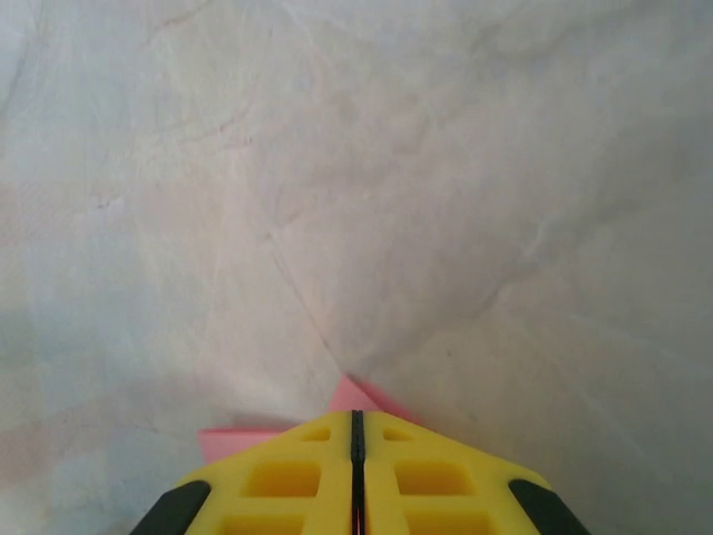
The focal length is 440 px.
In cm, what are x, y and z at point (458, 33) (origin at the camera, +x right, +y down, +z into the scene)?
(1.9, -4.1, 7.5)

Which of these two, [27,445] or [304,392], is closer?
[304,392]

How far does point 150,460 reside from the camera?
0.516 ft

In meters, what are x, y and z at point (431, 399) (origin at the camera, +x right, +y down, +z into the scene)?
(0.016, 0.026, 0.088)

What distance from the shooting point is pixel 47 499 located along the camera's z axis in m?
0.224

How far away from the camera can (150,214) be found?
5.33 inches

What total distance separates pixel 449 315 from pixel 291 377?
47 millimetres

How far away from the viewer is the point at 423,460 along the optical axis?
69mm

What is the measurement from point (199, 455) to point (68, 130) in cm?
12.5

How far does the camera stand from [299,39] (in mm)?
94

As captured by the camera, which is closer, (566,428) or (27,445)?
(566,428)

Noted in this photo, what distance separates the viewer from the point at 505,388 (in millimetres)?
79

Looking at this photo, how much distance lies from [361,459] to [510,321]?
0.035 meters

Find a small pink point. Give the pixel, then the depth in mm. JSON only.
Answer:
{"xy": [354, 394], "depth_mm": 99}

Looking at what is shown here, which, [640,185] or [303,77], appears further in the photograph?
[303,77]

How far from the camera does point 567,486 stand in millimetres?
75

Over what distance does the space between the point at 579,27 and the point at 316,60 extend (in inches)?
1.99

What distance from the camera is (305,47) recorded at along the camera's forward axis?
9.4cm
